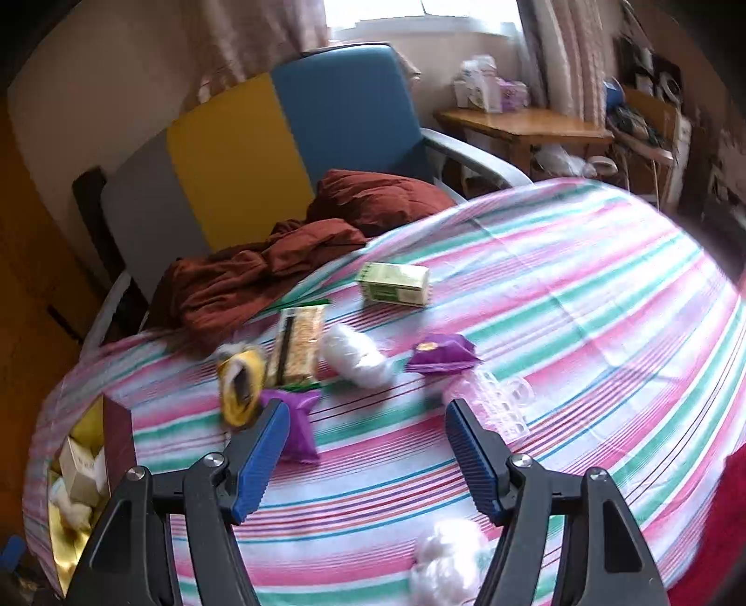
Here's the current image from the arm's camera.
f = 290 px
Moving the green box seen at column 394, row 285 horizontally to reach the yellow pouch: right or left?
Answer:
left
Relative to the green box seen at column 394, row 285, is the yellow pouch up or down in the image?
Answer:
down
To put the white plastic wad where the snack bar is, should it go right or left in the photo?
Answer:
left
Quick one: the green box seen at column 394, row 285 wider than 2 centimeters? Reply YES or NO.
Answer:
YES
